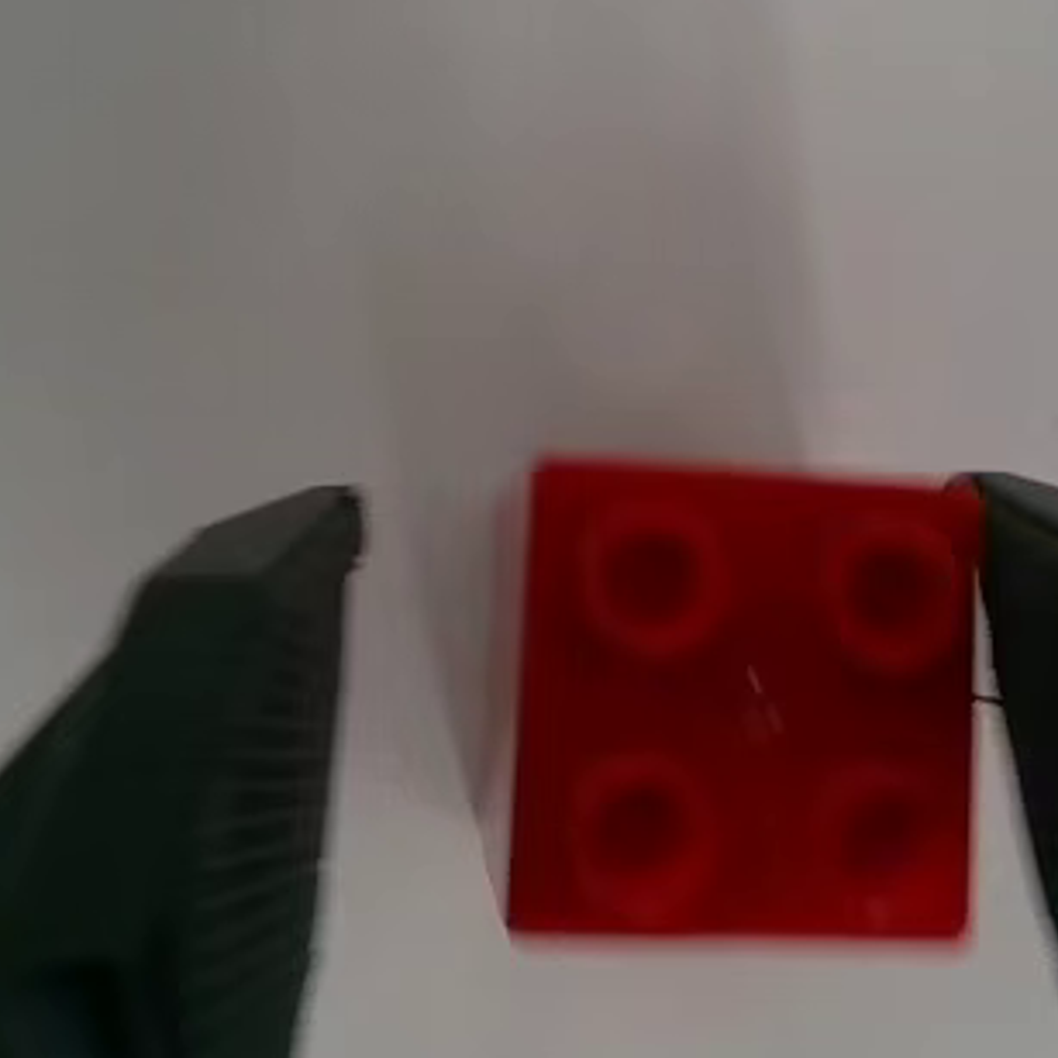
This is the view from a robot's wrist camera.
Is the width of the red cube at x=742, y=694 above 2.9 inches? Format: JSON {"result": false}
